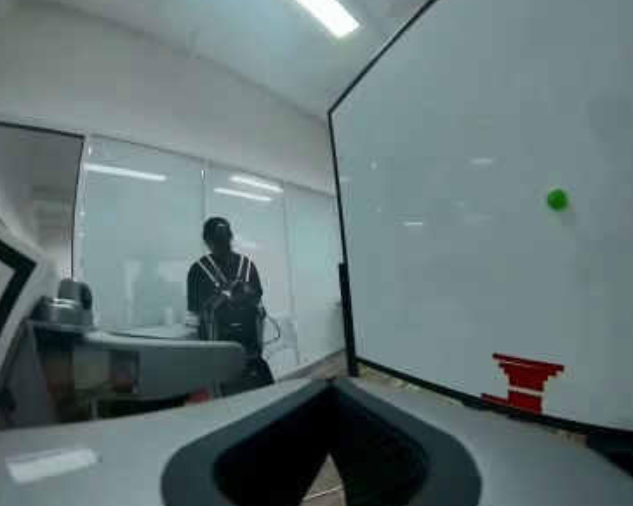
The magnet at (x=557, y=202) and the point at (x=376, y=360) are 61.2 cm apart.
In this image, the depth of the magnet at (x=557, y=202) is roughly 30.4 cm.
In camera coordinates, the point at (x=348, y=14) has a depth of 131.4 cm.
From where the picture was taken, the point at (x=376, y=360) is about 73.4 cm away.
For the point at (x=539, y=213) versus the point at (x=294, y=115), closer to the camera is the point at (x=539, y=213).
